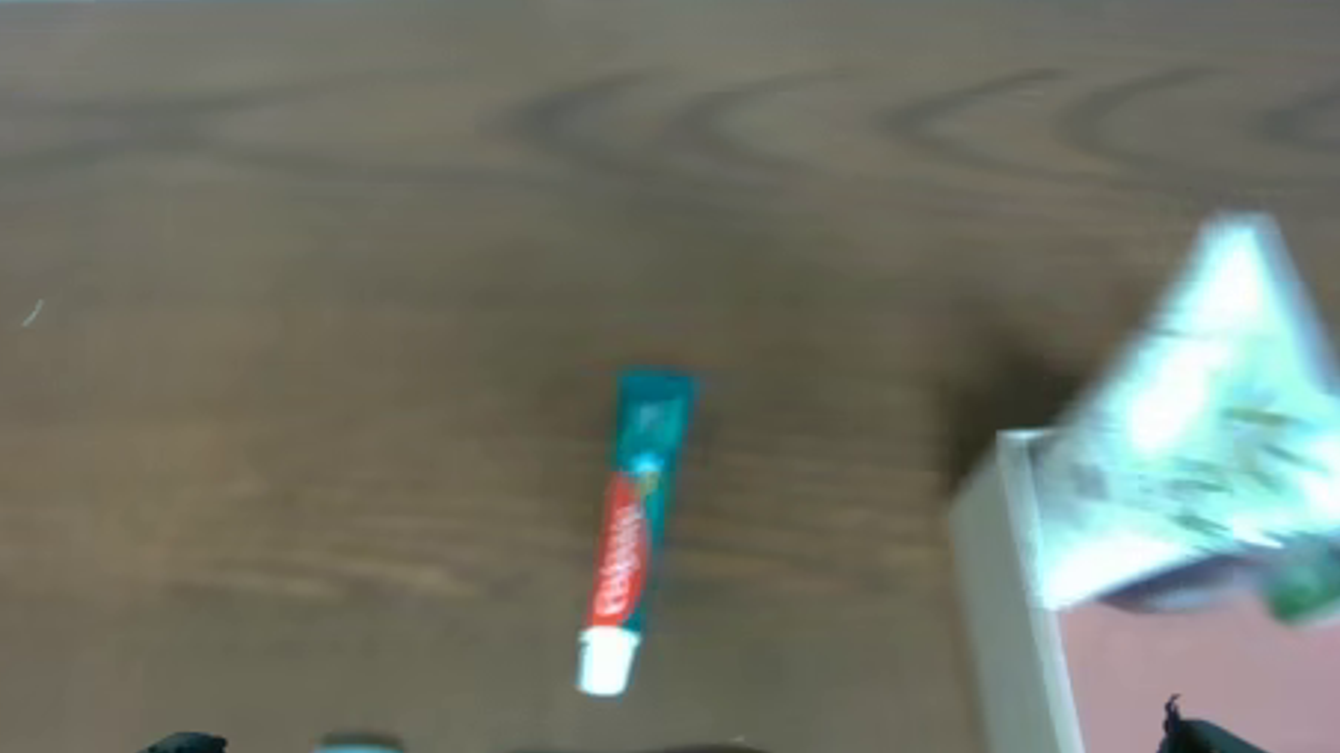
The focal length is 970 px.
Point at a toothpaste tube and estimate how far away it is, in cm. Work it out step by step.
Pixel: (653, 389)
Edges: (610, 694), (659, 372)
Size in the image = sqrt((659 - 610)**2 + (694 - 372)**2) = 326 px
Real size ~ 14.7 cm
Depth = focal length * real size / size in the image = 970 * 14.7 / 326 = 43.7 cm
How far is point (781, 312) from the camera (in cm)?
46.5
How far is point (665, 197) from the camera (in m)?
0.49
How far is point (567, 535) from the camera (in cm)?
42.4
